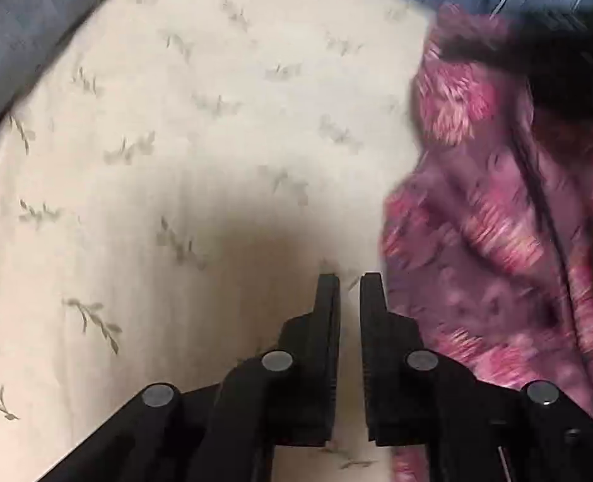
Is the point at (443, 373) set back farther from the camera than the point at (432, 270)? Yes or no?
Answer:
No
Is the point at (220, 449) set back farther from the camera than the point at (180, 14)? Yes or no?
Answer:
No
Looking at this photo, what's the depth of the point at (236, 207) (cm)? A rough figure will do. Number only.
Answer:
16
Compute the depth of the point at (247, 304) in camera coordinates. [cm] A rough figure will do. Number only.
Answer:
15
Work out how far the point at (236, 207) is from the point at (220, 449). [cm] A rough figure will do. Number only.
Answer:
11
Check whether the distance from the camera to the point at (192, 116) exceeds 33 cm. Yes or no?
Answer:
No
